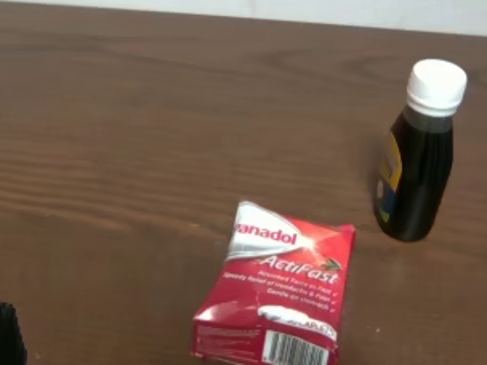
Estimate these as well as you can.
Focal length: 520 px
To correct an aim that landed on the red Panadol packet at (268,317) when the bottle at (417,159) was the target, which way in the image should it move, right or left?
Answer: right
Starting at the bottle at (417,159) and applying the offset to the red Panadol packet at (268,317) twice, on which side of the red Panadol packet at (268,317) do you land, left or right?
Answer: left
